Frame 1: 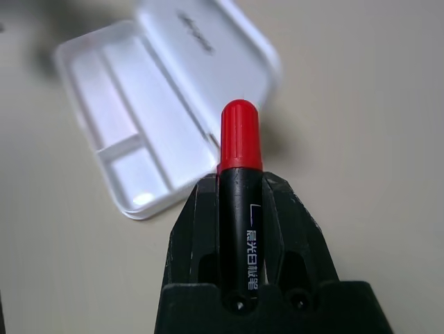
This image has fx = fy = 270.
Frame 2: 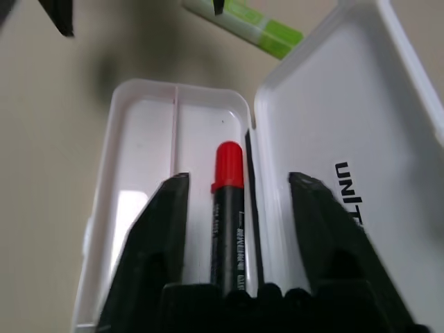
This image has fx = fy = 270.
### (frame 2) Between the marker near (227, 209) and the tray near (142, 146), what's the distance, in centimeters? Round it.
6 cm

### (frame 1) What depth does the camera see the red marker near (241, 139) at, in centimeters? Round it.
13 cm

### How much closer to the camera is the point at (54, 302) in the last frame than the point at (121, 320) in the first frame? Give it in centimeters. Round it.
5 cm

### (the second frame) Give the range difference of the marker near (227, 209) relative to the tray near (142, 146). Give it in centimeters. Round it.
-2 cm

